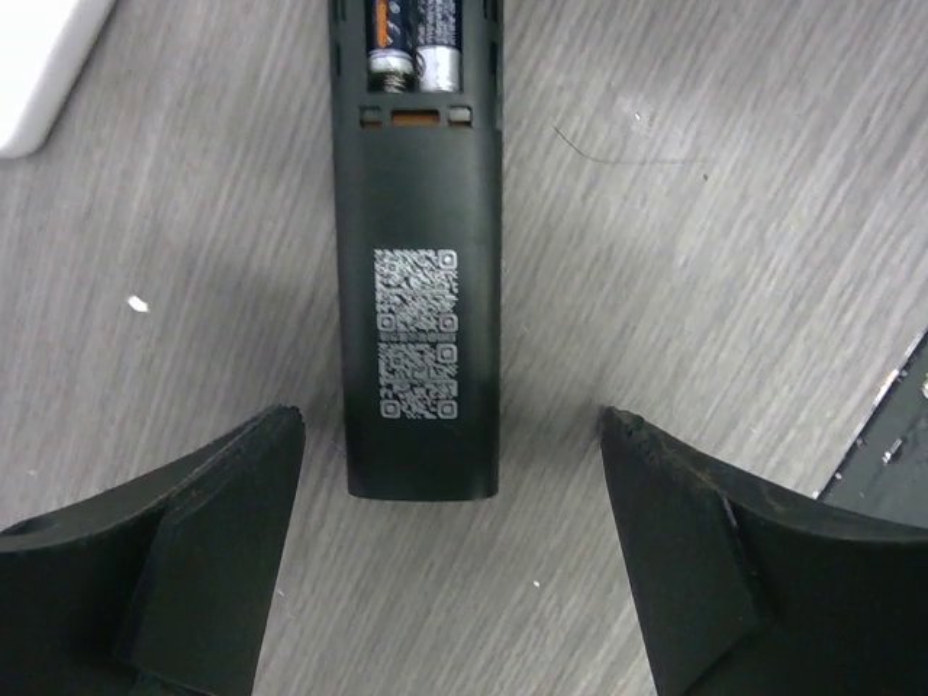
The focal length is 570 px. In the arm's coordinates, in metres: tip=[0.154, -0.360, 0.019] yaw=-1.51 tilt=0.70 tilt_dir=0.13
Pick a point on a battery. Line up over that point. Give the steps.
Battery: at (442, 79)
Where the gripper would land: (452, 420)
Error right in the image ≈ -0.002 m
Error up in the image ≈ 0.081 m
Image right, in the arm's axes = (cos(yaw), sin(yaw)) = (cos(-1.51), sin(-1.51)) = (0.061, -0.998)
Image up, in the arm's axes = (-sin(yaw), cos(yaw)) = (0.998, 0.061)
Move = error right × image right + error up × image up = -0.002 × (0.061, -0.998) + 0.081 × (0.998, 0.061) = (0.081, 0.007) m
New position = tip + move = (0.154, -0.360) + (0.081, 0.007) = (0.235, -0.353) m
Length of the move = √(0.081² + 0.007²) = 0.081 m
Lined up before the move (within 0.02 m)? 0.081 ≥ 0.02, so no
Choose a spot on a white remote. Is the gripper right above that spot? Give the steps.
White remote: at (47, 35)
Where the gripper would land: (452, 420)
Error right in the image ≈ -0.088 m
Error up in the image ≈ 0.090 m
Image right, in the arm's axes = (cos(yaw), sin(yaw)) = (cos(-1.51), sin(-1.51)) = (0.061, -0.998)
Image up, in the arm's axes = (-sin(yaw), cos(yaw)) = (0.998, 0.061)
Move = error right × image right + error up × image up = -0.088 × (0.061, -0.998) + 0.090 × (0.998, 0.061) = (0.084, 0.093) m
New position = tip + move = (0.154, -0.360) + (0.084, 0.093) = (0.238, -0.267) m
Length of the move = √(0.084² + 0.093²) = 0.125 m
Lined up (within 0.02 m)? 0.125 ≥ 0.02, so no
